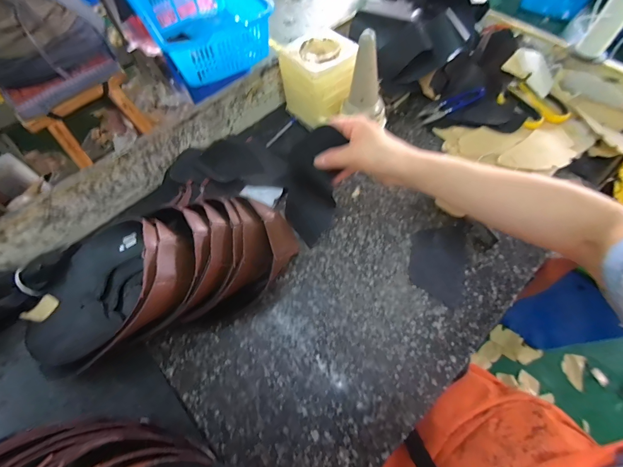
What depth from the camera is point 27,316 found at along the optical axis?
0.424 metres

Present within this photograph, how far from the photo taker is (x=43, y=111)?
1070mm

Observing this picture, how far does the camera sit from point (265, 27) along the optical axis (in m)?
1.139

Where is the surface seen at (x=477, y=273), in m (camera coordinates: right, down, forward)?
(0.232, 0.056, 0.446)

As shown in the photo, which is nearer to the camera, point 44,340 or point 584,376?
point 44,340

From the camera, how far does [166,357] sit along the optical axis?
16.21 inches

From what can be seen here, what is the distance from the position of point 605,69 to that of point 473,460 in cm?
65.5

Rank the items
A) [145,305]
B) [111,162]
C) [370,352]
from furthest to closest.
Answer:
[111,162]
[370,352]
[145,305]

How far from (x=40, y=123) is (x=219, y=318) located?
3.730 feet

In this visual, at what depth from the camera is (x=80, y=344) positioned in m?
0.387

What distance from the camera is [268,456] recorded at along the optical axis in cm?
35.7

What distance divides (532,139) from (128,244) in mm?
631

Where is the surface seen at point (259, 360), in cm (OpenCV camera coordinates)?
(-6.5, 16.1, 40.2)

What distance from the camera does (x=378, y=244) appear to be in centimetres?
47.2

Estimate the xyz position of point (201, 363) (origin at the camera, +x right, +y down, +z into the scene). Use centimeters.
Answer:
(-14.0, 16.6, 40.6)

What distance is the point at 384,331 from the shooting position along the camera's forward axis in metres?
0.413

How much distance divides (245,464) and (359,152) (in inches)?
14.74

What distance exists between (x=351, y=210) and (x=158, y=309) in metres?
0.301

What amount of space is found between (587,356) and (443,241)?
1068 mm

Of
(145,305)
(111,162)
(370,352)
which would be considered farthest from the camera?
(111,162)

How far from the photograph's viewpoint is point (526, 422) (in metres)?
0.429

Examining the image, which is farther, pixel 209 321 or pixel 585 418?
pixel 585 418

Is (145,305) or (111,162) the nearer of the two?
(145,305)
